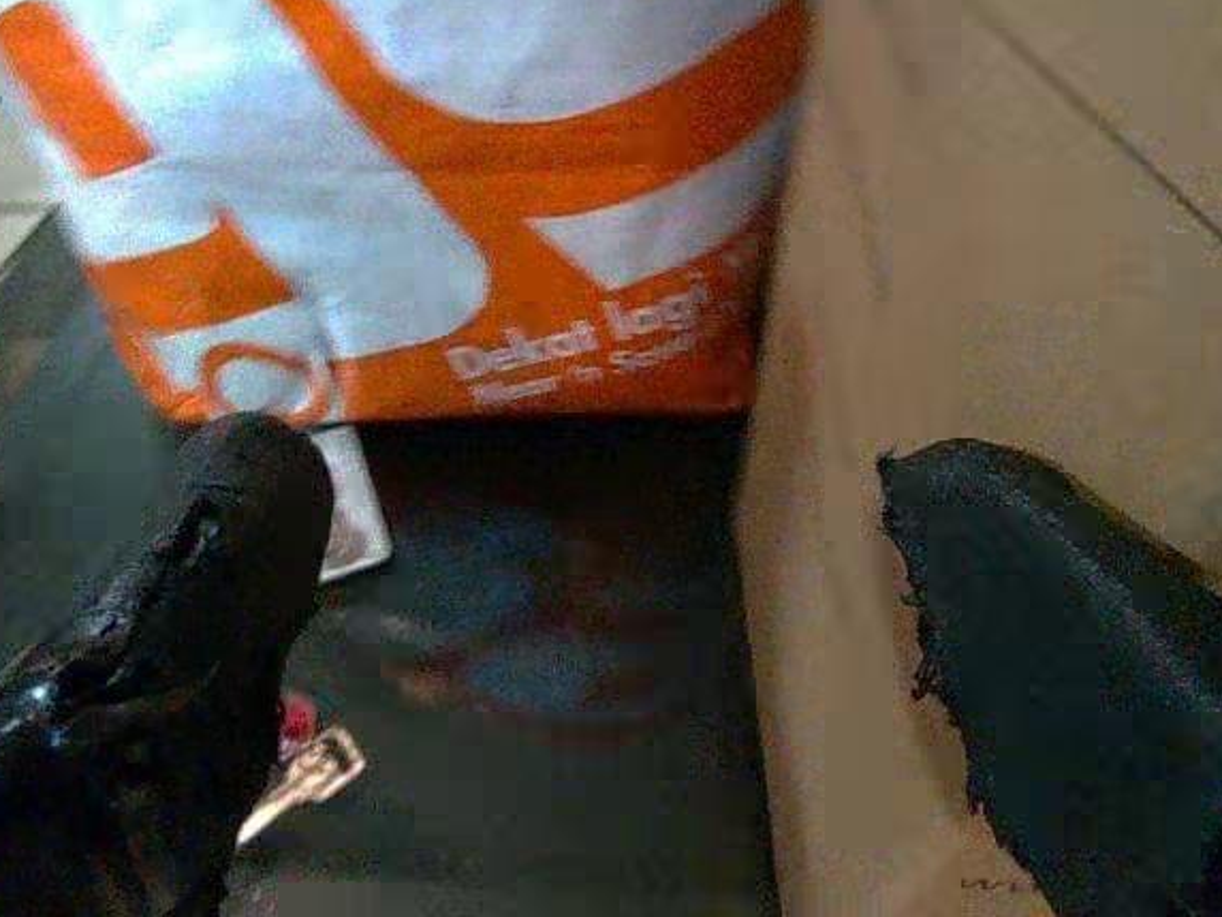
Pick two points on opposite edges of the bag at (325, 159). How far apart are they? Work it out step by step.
Actual span ≈ 23.2 cm
Edge pixels: (39, 159), (782, 159)
Apparent span = 782 - 39 = 743 px
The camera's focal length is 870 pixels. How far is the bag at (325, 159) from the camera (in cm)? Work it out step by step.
Distance = focal length * actual span / apparent span = 870 * 23.2 / 743 = 27.2 cm
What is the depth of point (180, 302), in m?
0.305
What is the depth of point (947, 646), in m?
0.091
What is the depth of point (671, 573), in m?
0.314
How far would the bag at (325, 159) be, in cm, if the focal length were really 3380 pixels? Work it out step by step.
Distance = focal length * actual span / apparent span = 3380 * 23.2 / 743 = 105.5 cm
